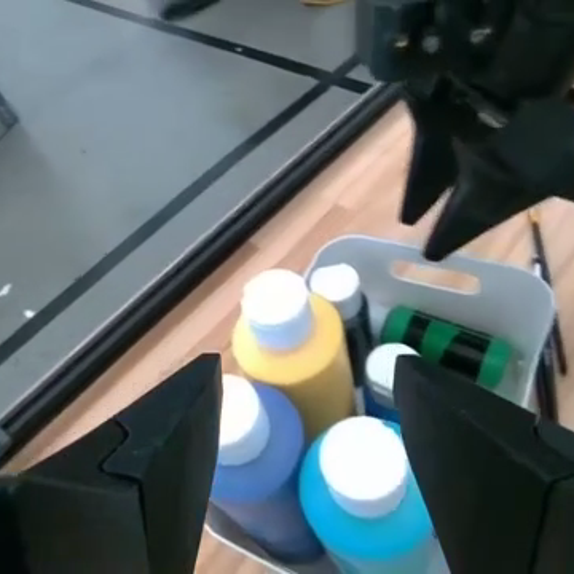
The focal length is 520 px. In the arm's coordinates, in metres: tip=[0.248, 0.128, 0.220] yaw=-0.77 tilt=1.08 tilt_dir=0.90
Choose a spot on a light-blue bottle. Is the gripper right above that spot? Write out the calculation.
Light-blue bottle: pixel (364, 485)
Where the gripper would land: (341, 507)
Offset right in the picture ≈ 0.009 m
Offset up in the picture ≈ 0.004 m
Picture right, in the arm's axes = (cos(yaw), sin(yaw)) = (cos(-0.77), sin(-0.77)) = (0.718, -0.696)
Picture up, in the arm's axes = (-sin(yaw), cos(yaw)) = (0.696, 0.718)
Move = offset right × picture right + offset up × picture up = 0.009 × (0.718, -0.696) + 0.004 × (0.696, 0.718) = (0.009, -0.003) m
Target = tip + move = (0.248, 0.128) + (0.009, -0.003) = (0.257, 0.125) m
Length of the move = √(0.009² + (-0.003)²) = 0.009 m
Lined up (within 0.02 m)? 0.009 < 0.02, so yes
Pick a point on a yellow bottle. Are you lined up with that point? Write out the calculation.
Yellow bottle: pixel (292, 359)
Where the gripper would land: (341, 507)
Offset right in the picture ≈ -0.014 m
Offset up in the picture ≈ 0.062 m
Picture right, in the arm's axes = (cos(yaw), sin(yaw)) = (cos(-0.77), sin(-0.77)) = (0.718, -0.696)
Picture up, in the arm's axes = (-sin(yaw), cos(yaw)) = (0.696, 0.718)
Move = offset right × picture right + offset up × picture up = -0.014 × (0.718, -0.696) + 0.062 × (0.696, 0.718) = (0.033, 0.054) m
Target = tip + move = (0.248, 0.128) + (0.033, 0.054) = (0.281, 0.182) m
Length of the move = √(0.033² + 0.054²) = 0.063 m
Lined up (within 0.02 m)? 0.063 ≥ 0.02, so no
